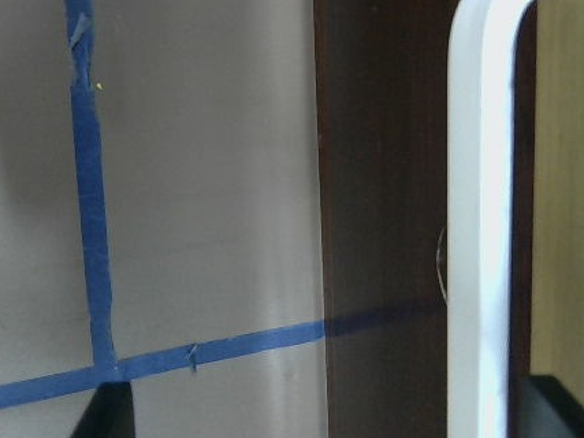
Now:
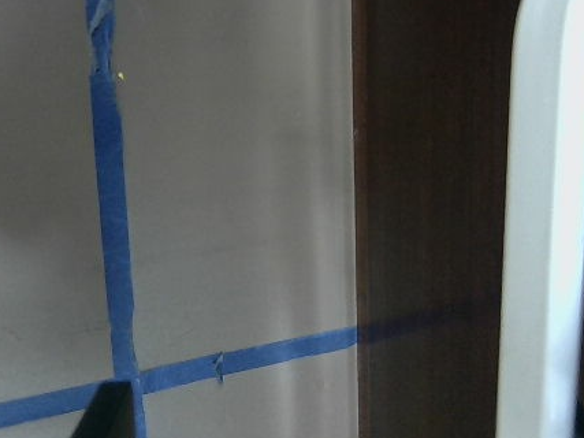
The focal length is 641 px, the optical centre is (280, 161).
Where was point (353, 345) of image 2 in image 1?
[321, 338]
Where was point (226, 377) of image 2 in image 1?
[199, 366]
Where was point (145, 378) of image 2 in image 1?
[123, 366]
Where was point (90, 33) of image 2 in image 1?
[71, 47]
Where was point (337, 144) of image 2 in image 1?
[301, 149]
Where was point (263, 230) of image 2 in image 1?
[233, 229]
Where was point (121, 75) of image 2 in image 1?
[99, 86]
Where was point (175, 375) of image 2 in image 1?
[151, 364]
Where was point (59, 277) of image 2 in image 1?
[42, 270]
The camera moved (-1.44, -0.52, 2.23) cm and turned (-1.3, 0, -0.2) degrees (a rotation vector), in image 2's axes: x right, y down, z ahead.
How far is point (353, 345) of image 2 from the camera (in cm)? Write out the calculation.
In image 1: (321, 338)
Lens distortion: small
Without the rotation = (321, 338) rotated by (1.3, 0, 0.2) degrees = (320, 323)
Shift in x = 320 - 353 = -33 px
Pixels from centre = 320 - 280 = 40 px
Depth = (focal length · move right - pixels from centre · move ahead) / shift = (641 · (-1.44) - 40 · 2.23) / (-33) = (-923.04 - 89.2) / (-33) = -1012.24 / (-33) = 30.7 cm
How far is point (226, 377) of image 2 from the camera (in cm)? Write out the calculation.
In image 1: (199, 366)
Lens distortion: small
Without the rotation = (199, 366) rotated by (1.3, 0, 0.2) degrees = (199, 350)
Shift in x = 199 - 226 = -27 px
Pixels from centre = 199 - 280 = -81 px
Depth = (focal length · move right - pixels from centre · move ahead) / shift = (641 · (-1.44) - (-81) · 2.23) / (-27) = (-923.04 - (-180.63)) / (-27) = -742.41 / (-27) = 27.5 cm
